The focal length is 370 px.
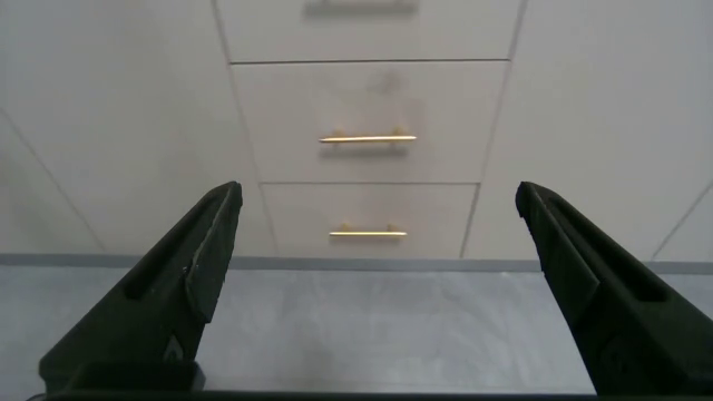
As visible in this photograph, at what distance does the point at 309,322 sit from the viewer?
809 millimetres

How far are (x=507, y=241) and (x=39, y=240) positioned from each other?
1080 mm

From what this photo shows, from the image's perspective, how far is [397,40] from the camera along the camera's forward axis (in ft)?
1.686

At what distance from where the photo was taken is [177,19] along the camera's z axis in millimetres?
506

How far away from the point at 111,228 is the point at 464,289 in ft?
2.662

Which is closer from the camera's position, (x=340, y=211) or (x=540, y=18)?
(x=540, y=18)

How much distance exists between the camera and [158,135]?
0.640m

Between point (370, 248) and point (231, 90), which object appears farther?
point (370, 248)

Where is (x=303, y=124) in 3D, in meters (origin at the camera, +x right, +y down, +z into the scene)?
(-0.086, -0.125, 0.612)

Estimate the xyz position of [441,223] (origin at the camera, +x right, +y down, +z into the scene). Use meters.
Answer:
(0.180, 0.051, 0.759)

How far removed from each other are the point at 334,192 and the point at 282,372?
0.387 meters

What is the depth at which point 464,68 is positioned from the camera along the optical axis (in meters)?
0.537

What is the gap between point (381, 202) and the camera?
0.726 meters

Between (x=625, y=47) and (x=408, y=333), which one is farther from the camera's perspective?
(x=408, y=333)

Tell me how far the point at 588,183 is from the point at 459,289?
13.84 inches

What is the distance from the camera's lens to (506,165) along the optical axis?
65.3 centimetres

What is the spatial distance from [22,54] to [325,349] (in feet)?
2.399

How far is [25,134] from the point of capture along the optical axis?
0.650m

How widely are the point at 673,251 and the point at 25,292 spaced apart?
1.503m

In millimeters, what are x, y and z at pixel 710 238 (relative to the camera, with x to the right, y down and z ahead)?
(752, 85, 766)

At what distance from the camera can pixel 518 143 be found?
62.1cm
